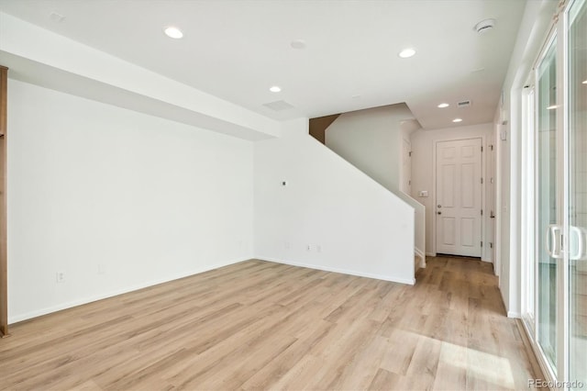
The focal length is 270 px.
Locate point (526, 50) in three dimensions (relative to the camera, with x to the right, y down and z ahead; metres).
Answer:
(1.91, -1.18, 2.24)

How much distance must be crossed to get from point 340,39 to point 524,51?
5.04 ft

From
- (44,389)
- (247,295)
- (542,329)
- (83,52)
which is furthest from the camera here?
(247,295)

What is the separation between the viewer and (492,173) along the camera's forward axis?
5387 millimetres

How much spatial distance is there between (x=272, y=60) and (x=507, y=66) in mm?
2701

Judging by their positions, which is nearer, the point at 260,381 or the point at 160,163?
the point at 260,381

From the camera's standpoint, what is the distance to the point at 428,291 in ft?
12.8

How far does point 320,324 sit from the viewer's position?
2898 millimetres

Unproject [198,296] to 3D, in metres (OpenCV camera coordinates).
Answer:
(-1.29, 1.36, 3.71)

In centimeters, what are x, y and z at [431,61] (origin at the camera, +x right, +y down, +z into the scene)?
(155, -150, 308)

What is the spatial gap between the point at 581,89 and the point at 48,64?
404 cm

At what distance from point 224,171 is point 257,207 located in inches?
44.6

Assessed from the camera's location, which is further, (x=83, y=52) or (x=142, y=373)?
(x=83, y=52)

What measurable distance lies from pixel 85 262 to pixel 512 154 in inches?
202

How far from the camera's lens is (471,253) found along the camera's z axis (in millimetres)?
5840

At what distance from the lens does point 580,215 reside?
148cm

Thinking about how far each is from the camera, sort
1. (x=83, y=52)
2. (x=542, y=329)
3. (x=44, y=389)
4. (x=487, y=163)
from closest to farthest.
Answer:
(x=44, y=389), (x=542, y=329), (x=83, y=52), (x=487, y=163)

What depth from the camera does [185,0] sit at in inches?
83.7

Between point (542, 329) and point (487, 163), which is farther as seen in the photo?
point (487, 163)

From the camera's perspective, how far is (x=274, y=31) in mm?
2527

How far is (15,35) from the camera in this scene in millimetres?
2355

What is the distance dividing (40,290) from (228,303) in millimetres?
2079

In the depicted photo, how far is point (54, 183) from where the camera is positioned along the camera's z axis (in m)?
3.19
